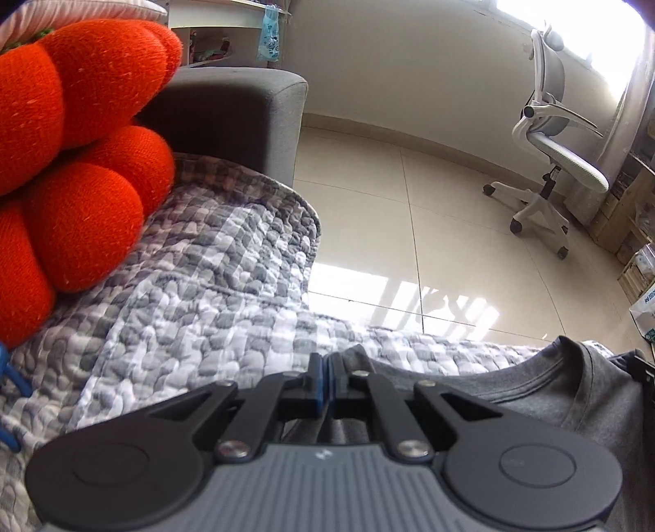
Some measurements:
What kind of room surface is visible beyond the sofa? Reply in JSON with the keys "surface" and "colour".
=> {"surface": "tiled floor", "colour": "beige"}
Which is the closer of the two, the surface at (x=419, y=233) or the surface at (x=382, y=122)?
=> the surface at (x=419, y=233)
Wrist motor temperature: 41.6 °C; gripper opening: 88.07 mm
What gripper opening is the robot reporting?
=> The reported gripper opening is 88.07 mm.
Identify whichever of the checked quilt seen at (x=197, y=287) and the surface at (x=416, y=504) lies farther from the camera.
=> the checked quilt seen at (x=197, y=287)
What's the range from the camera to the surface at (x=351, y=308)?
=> 0.769 m
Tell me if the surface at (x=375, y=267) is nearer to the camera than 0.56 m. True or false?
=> false
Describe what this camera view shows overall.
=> A black and grey gripper is in the foreground, above a sofa with a grey and white checked cover. A puffy red-orange object sits on the left and a dark grey garment lies on the right. Beyond the sofa is a sunlit tiled floor with a white and grey swivel chair near a bright window.
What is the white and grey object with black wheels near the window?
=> A swivel office chair
